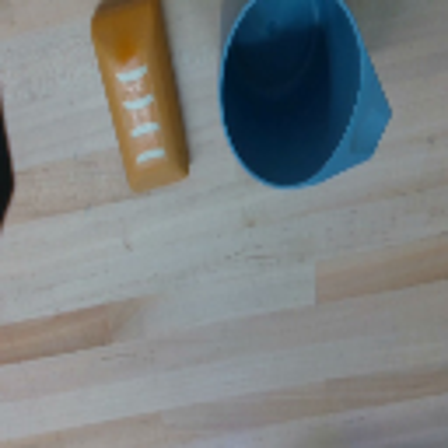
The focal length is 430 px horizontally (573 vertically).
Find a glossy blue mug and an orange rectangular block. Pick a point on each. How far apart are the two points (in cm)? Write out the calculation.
Glossy blue mug: at (295, 92), depth ~ 31.6 cm
Orange rectangular block: at (141, 92), depth ~ 29.8 cm
Gap across the image ~ 10.9 cm
Depth gap = 31.6 - 29.8 = 1.8 cm
Distance = sqrt(gap across the image**2 + depth gap**2) = sqrt(10.9**2 + 1.8**2) = 11.0 cm
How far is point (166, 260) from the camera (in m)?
0.37
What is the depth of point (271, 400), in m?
0.43
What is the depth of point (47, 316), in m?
0.39
